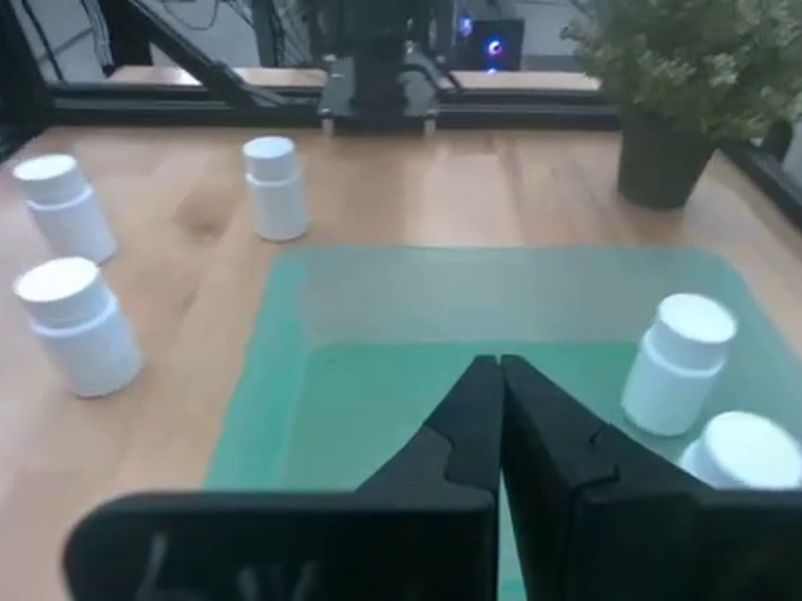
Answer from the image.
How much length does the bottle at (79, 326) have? 3.0in
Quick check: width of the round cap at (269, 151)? 1.4in
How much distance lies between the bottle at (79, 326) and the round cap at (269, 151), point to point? 6.8in
